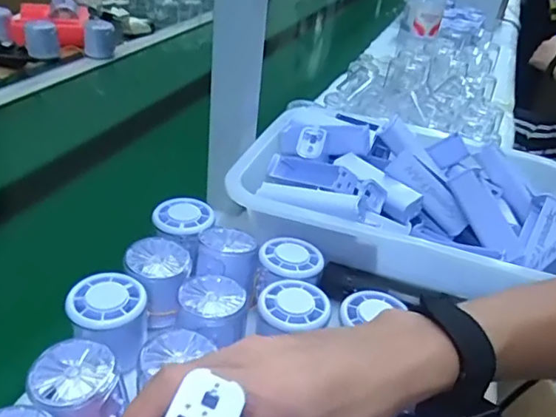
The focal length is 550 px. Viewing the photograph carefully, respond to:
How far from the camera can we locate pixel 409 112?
32.11 inches

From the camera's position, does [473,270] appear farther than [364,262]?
No

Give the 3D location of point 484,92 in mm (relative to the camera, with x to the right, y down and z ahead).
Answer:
(363, -204, 962)

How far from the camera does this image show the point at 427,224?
58.2cm

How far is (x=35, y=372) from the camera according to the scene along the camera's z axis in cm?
36.1

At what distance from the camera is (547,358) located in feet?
1.13

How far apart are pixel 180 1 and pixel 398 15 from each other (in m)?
0.54

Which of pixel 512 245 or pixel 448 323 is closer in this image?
pixel 448 323

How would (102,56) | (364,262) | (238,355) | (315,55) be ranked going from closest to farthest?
(238,355)
(364,262)
(102,56)
(315,55)

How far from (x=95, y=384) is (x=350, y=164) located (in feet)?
1.19

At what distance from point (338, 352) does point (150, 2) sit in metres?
1.18

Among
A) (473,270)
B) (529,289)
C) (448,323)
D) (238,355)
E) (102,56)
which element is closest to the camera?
(238,355)

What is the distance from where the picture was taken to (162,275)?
458 mm

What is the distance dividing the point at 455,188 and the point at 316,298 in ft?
0.70

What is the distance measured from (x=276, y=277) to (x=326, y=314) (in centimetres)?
5.7

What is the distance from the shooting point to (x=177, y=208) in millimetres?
527

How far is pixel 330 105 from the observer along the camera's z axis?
811 millimetres

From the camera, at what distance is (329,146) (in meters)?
0.62

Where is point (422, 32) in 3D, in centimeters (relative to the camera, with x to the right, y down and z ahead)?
(26.2, -31.9, 99.7)

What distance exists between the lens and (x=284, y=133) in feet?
2.10

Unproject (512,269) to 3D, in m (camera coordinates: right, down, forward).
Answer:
(0.194, 0.051, 0.454)

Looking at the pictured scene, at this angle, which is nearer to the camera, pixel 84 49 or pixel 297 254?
pixel 297 254

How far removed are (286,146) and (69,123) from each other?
2.087 ft
